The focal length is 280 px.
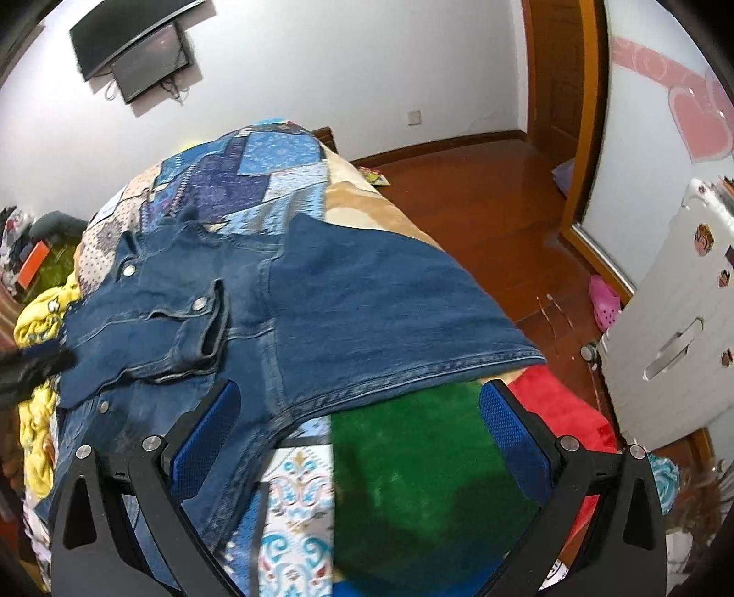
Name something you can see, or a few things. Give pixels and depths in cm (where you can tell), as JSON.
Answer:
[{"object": "green cloth", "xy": [413, 468], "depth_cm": 14.8}, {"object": "wooden floor", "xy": [482, 206], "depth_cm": 112.4}, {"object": "blue patchwork quilt", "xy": [257, 169], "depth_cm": 55.3}, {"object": "red cloth", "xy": [559, 408], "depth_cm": 16.9}, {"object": "yellow garment", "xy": [36, 331]}, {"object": "blue denim jacket", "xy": [293, 294], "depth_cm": 24.2}]

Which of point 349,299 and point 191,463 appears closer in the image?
point 191,463

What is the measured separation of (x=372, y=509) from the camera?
0.14m

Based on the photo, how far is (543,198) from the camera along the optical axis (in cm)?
108.5

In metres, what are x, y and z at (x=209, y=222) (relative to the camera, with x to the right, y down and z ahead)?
(-0.262, -0.145, 0.440)

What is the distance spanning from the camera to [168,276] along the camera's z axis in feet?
1.00

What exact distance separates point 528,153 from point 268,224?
71.77 inches

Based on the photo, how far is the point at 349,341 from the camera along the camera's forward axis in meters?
0.21

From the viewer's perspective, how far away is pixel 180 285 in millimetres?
294

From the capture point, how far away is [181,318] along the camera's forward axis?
0.26m

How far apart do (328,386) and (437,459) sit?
0.287ft

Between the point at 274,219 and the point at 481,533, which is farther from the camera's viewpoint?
the point at 274,219

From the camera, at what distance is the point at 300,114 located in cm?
119.7

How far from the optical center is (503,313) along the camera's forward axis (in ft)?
0.77

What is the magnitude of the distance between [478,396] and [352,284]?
13.7cm

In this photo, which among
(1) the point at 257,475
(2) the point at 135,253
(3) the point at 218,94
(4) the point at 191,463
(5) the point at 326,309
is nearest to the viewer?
(4) the point at 191,463

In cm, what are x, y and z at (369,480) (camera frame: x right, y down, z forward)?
(0.7, 10.7, 14.9)

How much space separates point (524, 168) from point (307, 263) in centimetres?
161.5
